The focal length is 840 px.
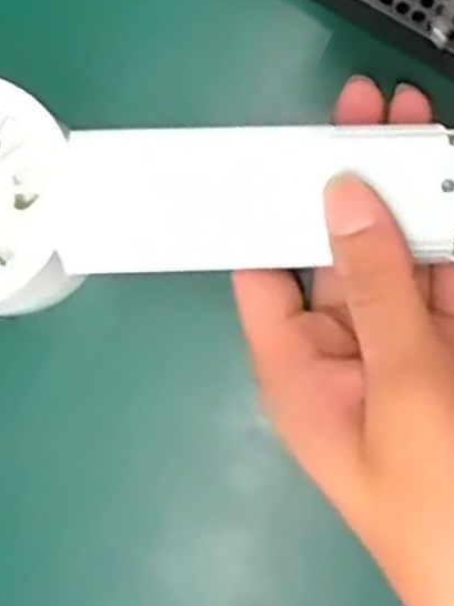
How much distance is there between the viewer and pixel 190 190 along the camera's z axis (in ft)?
0.815

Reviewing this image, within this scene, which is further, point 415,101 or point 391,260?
point 415,101

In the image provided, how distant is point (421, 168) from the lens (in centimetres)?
23.9

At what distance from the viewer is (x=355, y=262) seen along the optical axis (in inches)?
8.77

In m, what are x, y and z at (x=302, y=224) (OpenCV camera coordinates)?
(0.022, -0.023, 0.245)

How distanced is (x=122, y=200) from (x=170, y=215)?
0.048 feet

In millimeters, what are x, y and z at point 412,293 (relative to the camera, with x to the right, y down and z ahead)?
(48, -3, 219)

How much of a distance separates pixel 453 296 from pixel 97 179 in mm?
114

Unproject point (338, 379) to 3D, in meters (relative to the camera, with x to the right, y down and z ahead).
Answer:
(0.030, 0.019, 0.230)

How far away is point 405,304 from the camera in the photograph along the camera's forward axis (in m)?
0.217

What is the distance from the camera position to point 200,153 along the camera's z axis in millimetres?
248

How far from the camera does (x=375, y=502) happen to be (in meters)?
0.217

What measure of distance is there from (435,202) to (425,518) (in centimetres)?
8.5

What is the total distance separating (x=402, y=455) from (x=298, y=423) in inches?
1.27

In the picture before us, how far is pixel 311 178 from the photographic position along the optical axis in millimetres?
243

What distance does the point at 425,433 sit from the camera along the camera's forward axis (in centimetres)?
20.7

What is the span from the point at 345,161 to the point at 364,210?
22 mm

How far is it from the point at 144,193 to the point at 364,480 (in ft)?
0.328

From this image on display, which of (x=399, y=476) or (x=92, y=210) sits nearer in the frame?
(x=399, y=476)

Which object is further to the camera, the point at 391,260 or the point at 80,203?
the point at 80,203

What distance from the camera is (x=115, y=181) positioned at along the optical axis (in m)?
0.249
